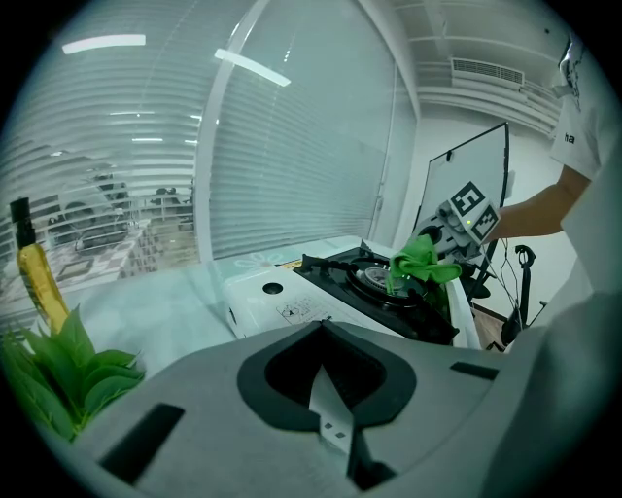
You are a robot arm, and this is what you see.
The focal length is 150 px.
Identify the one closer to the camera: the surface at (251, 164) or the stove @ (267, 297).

It looks like the stove @ (267, 297) is nearer.

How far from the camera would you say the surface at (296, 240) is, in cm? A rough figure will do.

Estimated at 61cm.

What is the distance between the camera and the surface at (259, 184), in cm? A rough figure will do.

Depth: 41cm.

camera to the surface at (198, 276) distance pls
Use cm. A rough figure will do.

Its depth is about 27cm.

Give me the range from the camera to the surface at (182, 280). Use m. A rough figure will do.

I'd estimate 0.24m.

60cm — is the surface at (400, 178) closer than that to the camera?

No

